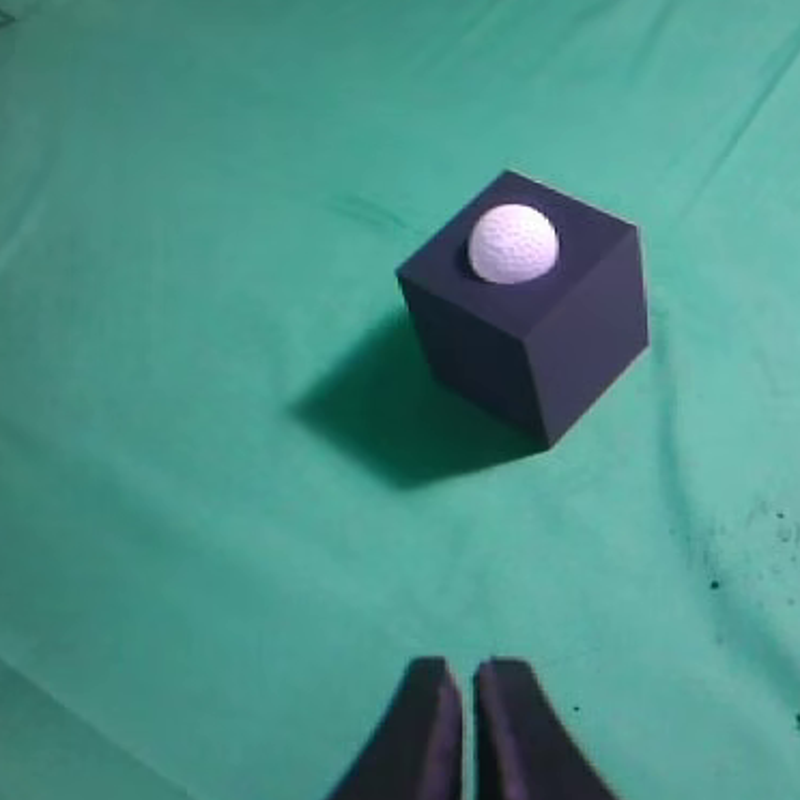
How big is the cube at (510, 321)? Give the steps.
True size ≈ 12.1 cm
Edges: (446, 386), (615, 217)
Apparent size = √((615 - 446)² + (386 - 217)²) = 239 px
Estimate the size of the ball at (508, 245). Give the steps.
True size ≈ 4.0 cm
Edges: (467, 245), (558, 245)
Apparent size = 558 - 467 = 91 px
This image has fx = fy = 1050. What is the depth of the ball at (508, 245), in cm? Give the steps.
Distance = focal length · true size / apparent size = 1050 · 4.0 / 91 = 46.2 cm
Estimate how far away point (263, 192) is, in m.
0.682
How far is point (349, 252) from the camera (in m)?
0.630
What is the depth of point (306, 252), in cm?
63.8
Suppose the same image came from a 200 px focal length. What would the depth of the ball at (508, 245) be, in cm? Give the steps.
Distance = focal length · true size / apparent size = 200 · 4.0 / 91 = 8.8 cm
